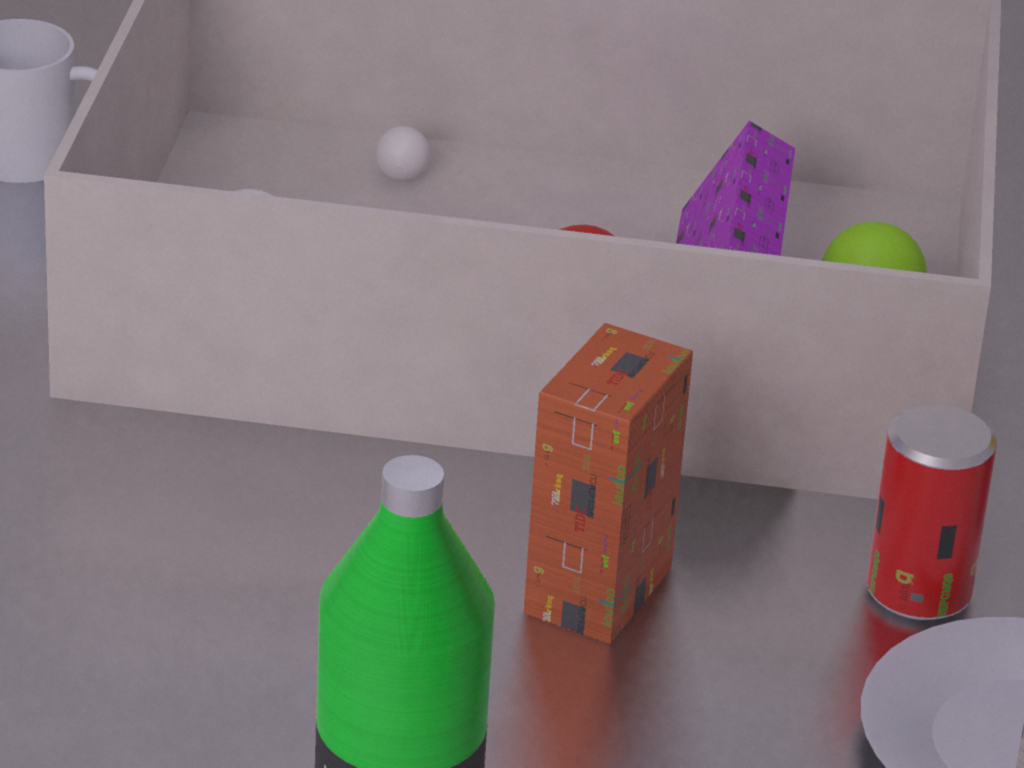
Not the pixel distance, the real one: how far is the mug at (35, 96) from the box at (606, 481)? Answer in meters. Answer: Approximately 0.65 m
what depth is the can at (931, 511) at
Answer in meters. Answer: Approximately 2.02 m
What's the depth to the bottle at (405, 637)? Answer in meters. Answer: Approximately 1.64 m
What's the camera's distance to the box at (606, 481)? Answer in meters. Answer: Approximately 1.97 m
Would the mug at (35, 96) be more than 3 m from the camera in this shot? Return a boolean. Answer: False
